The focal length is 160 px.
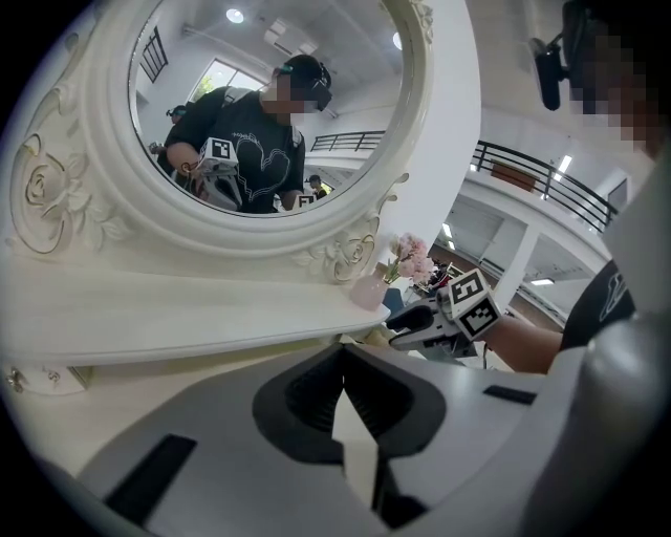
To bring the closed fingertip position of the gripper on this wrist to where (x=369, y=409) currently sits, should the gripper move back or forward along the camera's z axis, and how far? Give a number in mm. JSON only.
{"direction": "back", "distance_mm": 37}

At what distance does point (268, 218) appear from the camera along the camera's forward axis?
0.22 meters

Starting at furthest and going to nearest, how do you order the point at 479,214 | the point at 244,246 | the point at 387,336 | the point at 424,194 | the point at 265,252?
the point at 479,214 > the point at 424,194 > the point at 387,336 > the point at 265,252 > the point at 244,246

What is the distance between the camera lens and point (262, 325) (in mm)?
179

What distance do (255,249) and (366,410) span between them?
0.716ft

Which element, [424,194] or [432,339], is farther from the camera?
[424,194]

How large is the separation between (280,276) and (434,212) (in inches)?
27.72

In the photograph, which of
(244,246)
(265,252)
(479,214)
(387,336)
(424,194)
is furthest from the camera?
(479,214)

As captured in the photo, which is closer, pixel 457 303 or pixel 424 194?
pixel 457 303

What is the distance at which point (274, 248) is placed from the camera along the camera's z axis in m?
0.23

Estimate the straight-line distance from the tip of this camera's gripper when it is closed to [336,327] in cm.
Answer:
14.7

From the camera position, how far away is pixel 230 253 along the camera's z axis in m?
0.19

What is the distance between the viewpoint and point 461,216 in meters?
2.98

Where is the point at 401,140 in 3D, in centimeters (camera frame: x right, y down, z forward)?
(13.4, -27.6, 27.1)

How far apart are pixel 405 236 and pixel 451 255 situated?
4.42 meters

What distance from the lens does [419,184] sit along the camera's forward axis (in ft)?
1.36

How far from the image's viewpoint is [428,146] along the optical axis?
34.4cm

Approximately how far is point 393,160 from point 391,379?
0.37 metres

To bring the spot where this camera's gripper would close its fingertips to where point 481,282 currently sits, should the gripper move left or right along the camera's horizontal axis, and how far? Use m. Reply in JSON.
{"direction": "right", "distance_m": 0.208}

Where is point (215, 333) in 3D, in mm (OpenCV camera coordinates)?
(-128, 67, 134)

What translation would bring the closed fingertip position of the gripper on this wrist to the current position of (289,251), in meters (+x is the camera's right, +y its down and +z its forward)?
(-0.086, -0.081, 0.139)

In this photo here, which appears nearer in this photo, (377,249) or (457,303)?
(457,303)

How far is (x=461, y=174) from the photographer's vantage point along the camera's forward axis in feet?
2.32

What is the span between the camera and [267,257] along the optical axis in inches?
9.46

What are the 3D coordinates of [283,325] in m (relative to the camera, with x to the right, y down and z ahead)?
(-0.073, 0.076, 0.198)

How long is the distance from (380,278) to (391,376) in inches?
12.31

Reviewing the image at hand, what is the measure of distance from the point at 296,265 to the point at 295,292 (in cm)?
4.9
